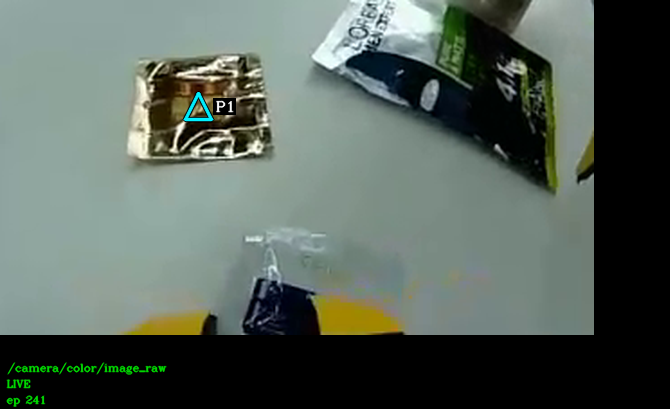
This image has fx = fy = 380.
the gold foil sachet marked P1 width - 64 mm
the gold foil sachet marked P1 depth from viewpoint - 178 mm
